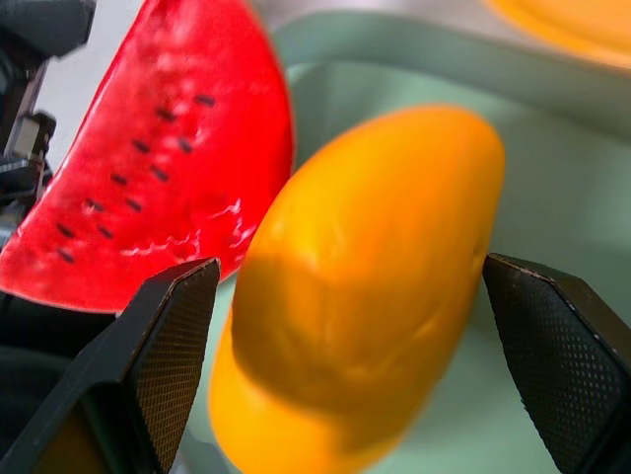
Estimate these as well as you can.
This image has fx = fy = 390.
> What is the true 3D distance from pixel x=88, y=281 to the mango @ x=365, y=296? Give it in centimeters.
11.4 centimeters
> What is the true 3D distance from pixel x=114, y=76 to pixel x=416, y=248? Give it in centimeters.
10.4 centimeters
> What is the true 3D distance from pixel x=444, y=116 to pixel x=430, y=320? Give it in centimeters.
4.3 centimeters
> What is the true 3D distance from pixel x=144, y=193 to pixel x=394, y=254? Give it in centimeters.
9.3 centimeters
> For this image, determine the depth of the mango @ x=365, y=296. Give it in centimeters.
7.5 centimeters
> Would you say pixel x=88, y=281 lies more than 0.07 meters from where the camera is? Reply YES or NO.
YES
